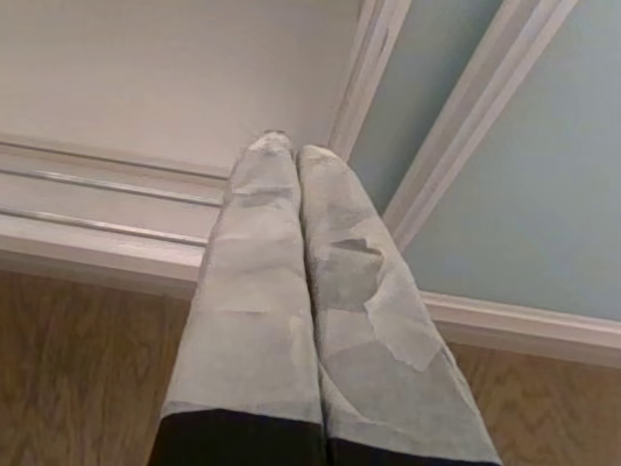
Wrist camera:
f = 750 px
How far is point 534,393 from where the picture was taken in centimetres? 81 centimeters
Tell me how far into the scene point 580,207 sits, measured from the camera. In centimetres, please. 54 centimeters
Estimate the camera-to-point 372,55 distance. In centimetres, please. 45 centimeters
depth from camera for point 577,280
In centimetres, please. 66 centimeters
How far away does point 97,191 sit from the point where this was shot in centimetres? 73 centimeters
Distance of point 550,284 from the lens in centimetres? 67 centimeters
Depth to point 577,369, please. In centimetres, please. 83 centimeters
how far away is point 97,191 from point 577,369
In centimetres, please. 54 centimeters
